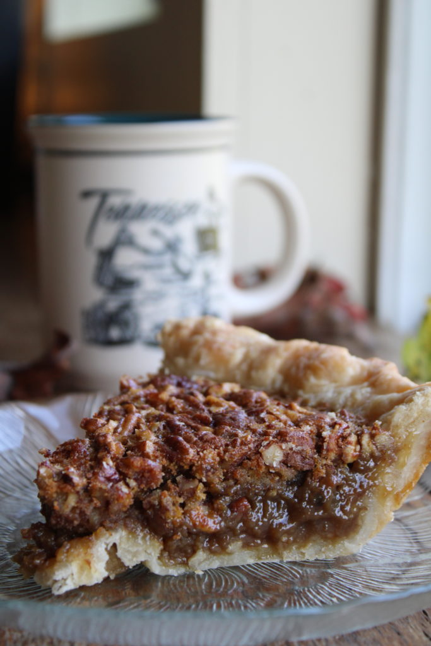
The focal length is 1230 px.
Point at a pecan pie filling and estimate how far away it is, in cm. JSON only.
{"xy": [206, 469], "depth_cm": 34.9}
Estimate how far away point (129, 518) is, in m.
0.348
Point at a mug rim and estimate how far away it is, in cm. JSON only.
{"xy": [130, 132], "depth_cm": 47.1}
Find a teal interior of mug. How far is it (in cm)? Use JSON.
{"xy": [114, 118], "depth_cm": 51.2}
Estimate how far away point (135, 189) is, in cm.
47.8
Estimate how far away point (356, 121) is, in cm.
66.0
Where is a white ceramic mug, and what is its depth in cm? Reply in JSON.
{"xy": [144, 233], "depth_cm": 47.8}
